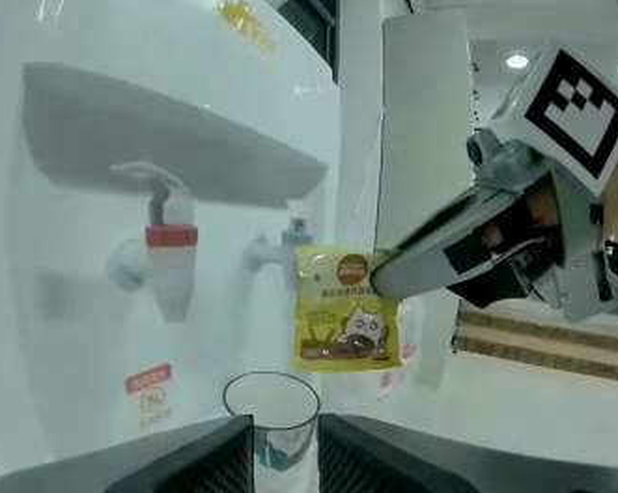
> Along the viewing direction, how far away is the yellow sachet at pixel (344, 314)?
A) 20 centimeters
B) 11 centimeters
A
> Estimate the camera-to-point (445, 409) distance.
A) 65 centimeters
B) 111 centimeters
B
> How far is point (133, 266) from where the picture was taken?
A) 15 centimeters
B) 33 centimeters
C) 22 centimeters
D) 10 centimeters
A
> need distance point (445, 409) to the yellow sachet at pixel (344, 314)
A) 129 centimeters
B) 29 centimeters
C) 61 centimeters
A
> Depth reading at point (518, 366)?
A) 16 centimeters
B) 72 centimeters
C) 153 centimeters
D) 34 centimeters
C
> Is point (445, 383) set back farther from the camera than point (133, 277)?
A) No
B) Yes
B
